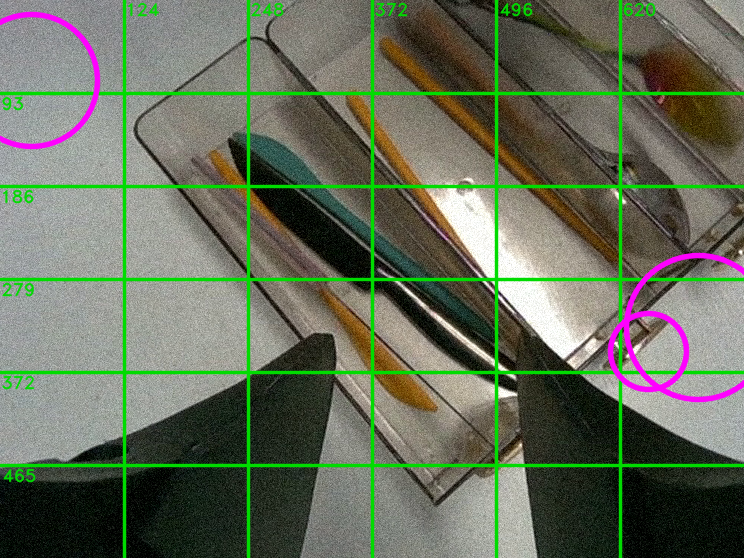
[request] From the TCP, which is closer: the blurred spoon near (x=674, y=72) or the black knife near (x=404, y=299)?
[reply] the black knife
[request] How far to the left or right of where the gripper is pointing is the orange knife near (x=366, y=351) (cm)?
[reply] 3.8 centimeters to the left
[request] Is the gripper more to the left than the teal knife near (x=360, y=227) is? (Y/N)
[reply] N
